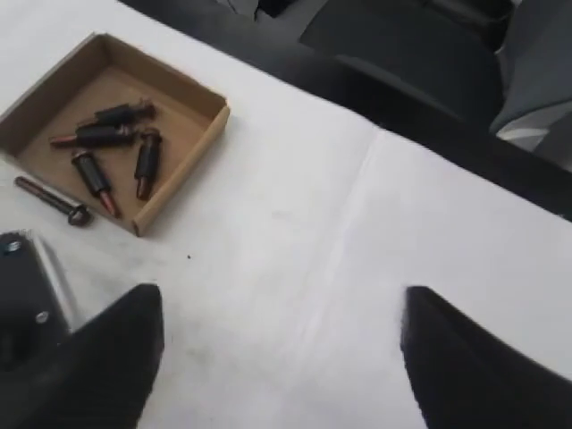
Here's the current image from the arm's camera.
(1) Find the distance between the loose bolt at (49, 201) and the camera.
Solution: 394 mm
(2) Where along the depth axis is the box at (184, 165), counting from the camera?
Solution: 396 mm
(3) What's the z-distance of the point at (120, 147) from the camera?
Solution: 436 mm
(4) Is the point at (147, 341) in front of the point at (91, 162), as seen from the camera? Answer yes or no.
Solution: yes
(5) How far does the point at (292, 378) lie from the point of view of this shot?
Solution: 376 mm
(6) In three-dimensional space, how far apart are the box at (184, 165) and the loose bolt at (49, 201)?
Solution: 124 mm
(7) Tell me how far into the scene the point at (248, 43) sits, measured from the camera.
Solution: 530 mm
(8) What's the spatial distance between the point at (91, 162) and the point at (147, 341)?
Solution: 342 mm
